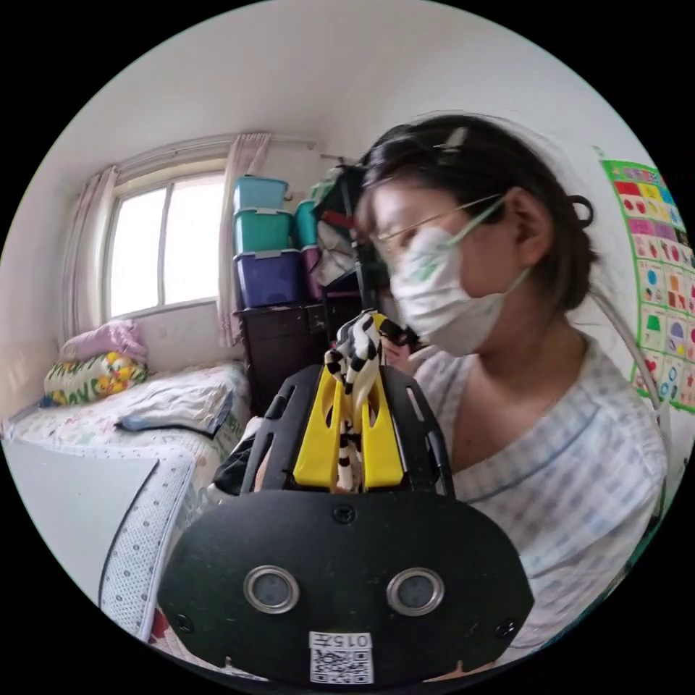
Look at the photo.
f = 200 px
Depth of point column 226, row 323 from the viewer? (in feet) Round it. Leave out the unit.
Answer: 7
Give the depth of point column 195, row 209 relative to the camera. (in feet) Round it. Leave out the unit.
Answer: 7
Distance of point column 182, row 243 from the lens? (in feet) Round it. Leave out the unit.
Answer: 7
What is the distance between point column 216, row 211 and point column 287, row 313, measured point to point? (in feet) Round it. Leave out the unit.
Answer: 7
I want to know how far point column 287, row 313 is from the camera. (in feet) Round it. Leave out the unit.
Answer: 6
